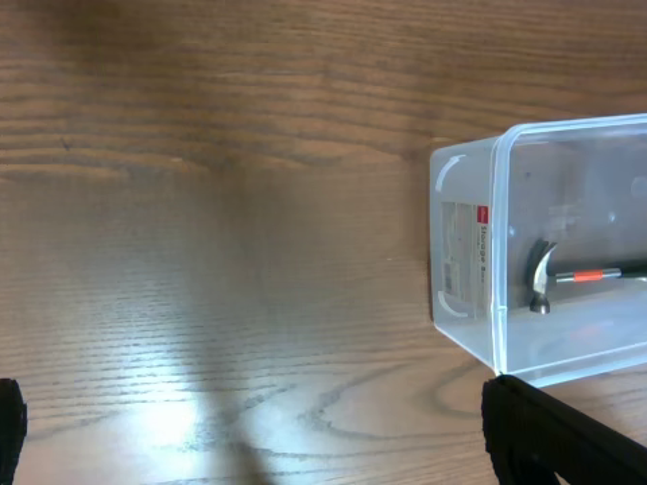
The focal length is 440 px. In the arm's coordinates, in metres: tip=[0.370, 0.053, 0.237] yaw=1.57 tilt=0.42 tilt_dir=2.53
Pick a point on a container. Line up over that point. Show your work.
Container: at (584, 183)
Spot straight below the gripper: (189, 250)
Offset right in the image ≈ 0.373 m
Offset up in the image ≈ 0.058 m
Image right, in the arm's axes = (cos(yaw), sin(yaw)) = (cos(1.57), sin(1.57)) = (0.001, 1.000)
Image up, in the arm's axes = (-sin(yaw), cos(yaw)) = (-1.000, 0.001)
Move = offset right * image right + offset up * image up = 0.373 * (0.001, 1.000) + 0.058 * (-1.000, 0.001) = (-0.058, 0.373) m
New position = tip + move = (0.370, 0.053) + (-0.058, 0.373) = (0.312, 0.426) m
Length of the move = sqrt((-0.058)^2 + 0.373^2) = 0.377 m
Lined up already (within 0.02 m)? 0.377 >= 0.02, so no
